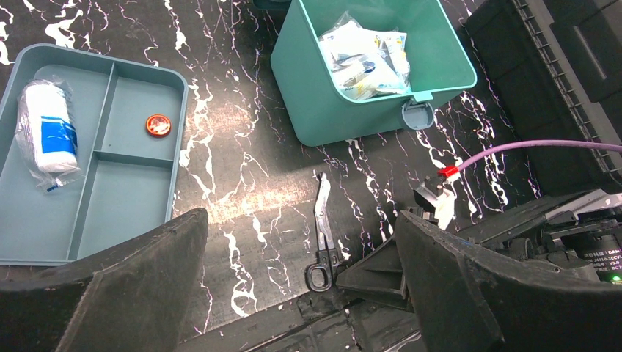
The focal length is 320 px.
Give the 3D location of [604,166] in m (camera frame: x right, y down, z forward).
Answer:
(0.453, -0.020, 0.475)

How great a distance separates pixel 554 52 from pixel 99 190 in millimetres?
682

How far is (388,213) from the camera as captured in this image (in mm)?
436

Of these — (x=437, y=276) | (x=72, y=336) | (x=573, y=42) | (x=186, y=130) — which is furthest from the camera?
(x=573, y=42)

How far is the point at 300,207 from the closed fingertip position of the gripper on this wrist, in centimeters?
24.2

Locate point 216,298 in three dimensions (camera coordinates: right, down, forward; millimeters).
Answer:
(-92, 123, 325)

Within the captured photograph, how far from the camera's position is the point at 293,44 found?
1.181 ft

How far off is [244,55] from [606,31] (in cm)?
53.4

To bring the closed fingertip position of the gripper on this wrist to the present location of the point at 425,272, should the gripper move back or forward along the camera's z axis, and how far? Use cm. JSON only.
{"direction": "back", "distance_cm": 3.5}

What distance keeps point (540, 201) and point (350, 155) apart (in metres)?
0.387

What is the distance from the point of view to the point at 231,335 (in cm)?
32.2

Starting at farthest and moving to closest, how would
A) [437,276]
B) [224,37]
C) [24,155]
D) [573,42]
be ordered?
1. [573,42]
2. [224,37]
3. [24,155]
4. [437,276]

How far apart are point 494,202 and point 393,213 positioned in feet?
0.676

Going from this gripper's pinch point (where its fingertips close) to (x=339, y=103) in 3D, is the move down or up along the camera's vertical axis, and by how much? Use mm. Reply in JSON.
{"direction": "up", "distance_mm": 93}

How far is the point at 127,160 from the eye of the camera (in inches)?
12.78

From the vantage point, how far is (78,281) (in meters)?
0.067

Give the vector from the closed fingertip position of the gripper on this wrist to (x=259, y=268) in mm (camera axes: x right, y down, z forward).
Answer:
(-48, 81, 201)

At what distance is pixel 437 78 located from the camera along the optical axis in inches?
17.52

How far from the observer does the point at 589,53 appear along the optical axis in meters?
0.485

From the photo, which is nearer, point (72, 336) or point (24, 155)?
point (72, 336)

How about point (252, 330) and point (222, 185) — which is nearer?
point (252, 330)

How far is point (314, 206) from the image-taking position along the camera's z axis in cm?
39.8

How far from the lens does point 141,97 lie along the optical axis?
0.358 metres

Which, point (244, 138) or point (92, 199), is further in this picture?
point (244, 138)

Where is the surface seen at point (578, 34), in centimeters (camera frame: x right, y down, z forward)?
(43.0, -22.8, 49.3)

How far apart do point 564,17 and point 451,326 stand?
636 millimetres

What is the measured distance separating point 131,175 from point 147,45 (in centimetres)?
16.8
